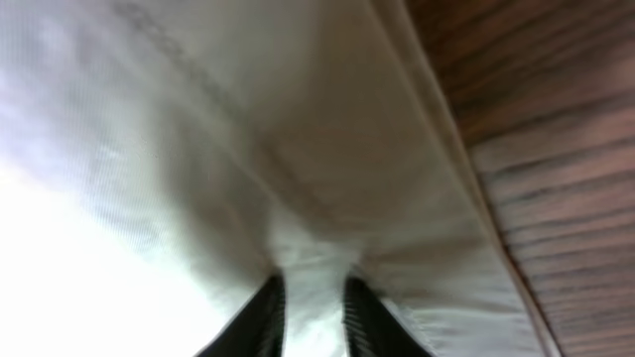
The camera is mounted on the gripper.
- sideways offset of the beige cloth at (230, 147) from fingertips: 0.02 meters to the left
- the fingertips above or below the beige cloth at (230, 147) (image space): below
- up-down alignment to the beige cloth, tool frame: 0.05 meters up
